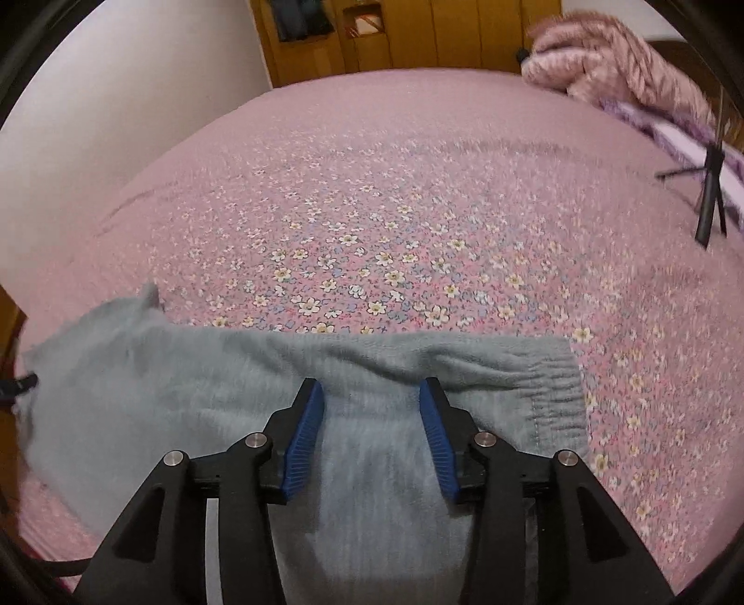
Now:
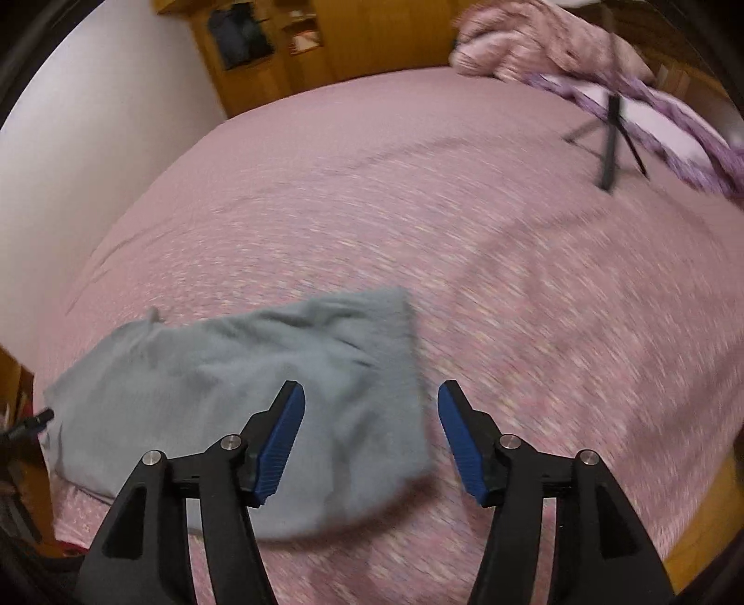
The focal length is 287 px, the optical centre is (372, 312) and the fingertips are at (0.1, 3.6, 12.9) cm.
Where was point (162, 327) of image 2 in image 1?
[157, 318]
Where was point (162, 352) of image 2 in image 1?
[153, 354]
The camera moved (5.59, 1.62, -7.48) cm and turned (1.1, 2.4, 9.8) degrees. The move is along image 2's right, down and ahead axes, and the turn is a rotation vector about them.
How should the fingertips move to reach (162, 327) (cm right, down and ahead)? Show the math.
In image 1: (157, 318)
Lens distortion: too large to triangulate
Depth by eye: about 21.7 cm
Right of the camera: about -19.9 cm
Down from the camera: about 1.4 cm
From the fingertips = (right, down, depth) - fingertips = (-19.9, 1.4, 21.7) - (0.1, 3.6, 12.9) = (-20.0, -2.2, 8.8) cm
Between the fingers? no
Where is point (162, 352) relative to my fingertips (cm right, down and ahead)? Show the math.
In image 1: (153, 354)
Lens distortion: too large to triangulate
Depth by eye: about 19.5 cm
Right of the camera: about -18.0 cm
Down from the camera: about 3.4 cm
From the fingertips = (right, down, depth) - fingertips = (-18.0, 3.4, 19.5) - (0.1, 3.6, 12.9) = (-18.1, -0.2, 6.6) cm
Between the fingers? no
